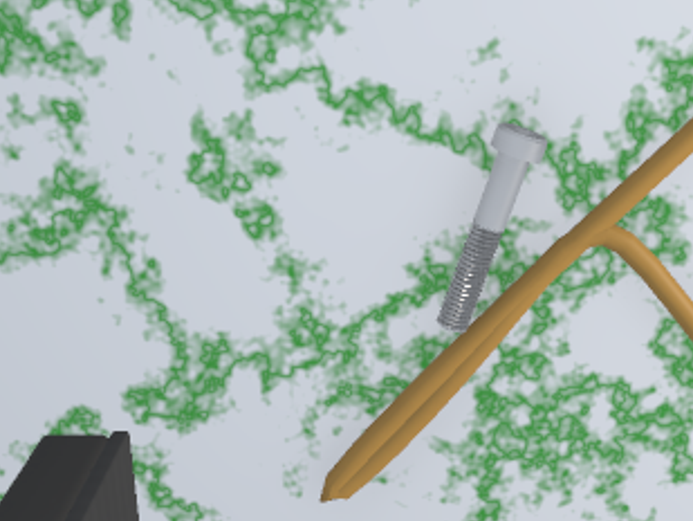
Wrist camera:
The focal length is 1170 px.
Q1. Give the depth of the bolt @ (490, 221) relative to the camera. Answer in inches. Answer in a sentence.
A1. It's about 10.6 inches away.

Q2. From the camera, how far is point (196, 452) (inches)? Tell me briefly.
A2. 11.9 inches, roughly.

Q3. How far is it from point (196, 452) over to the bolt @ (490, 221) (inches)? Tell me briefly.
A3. 3.9 inches or so.

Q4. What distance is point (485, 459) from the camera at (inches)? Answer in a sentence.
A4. It's 11.8 inches away.

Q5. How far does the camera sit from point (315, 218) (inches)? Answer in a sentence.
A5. I'd estimate 11.1 inches.

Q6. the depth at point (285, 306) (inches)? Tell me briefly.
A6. Estimated at 11.4 inches.

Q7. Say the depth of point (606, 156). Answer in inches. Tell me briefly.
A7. 10.8 inches or so.

